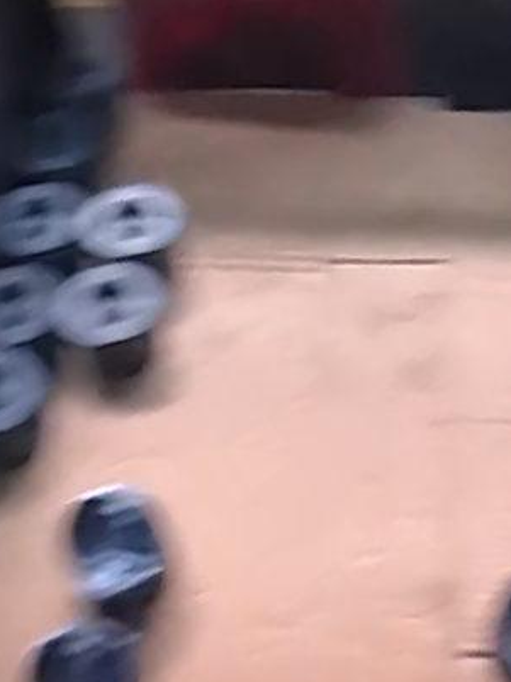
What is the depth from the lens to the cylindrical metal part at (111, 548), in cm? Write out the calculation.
Edge pixels: (104, 487), (136, 629)
True size parallel to the image plane ≈ 12.3 cm
Size in the image = √((136 − 104)² + (629 − 487)²) = 146 px
Focal length ≈ 970 px
Depth = focal length × true size ÷ size in the image = 970 × 12.3 ÷ 146 = 81.7 cm
